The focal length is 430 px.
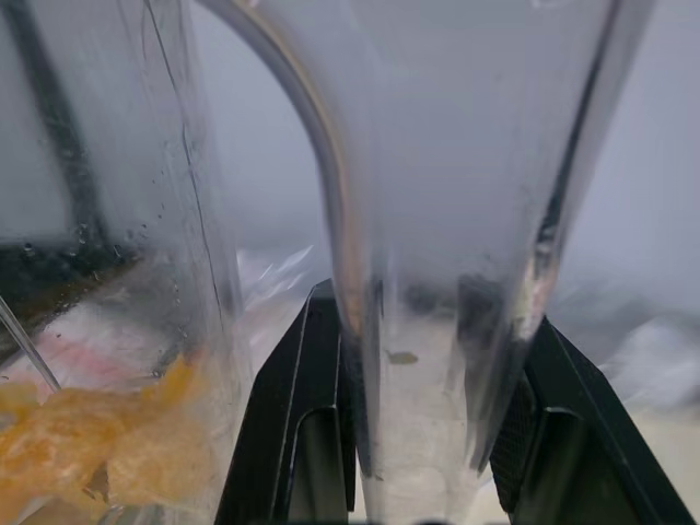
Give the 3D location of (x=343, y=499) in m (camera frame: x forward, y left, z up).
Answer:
(0.071, 0.000, -0.039)

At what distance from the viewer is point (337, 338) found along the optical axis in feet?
0.232

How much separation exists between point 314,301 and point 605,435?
4.8 centimetres

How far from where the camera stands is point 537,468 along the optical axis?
0.065m

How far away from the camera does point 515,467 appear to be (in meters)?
0.068

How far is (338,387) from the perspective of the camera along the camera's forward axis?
6.4 centimetres

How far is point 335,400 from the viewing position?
6.2cm

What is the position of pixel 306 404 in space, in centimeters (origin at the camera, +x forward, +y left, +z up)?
(6.1, 0.5, -2.0)

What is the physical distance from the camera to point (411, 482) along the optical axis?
8.1 cm

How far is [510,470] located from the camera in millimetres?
70

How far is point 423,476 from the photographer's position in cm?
8.1

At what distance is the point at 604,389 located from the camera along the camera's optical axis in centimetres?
6.5

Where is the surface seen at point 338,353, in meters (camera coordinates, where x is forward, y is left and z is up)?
(0.066, 0.001, -0.014)
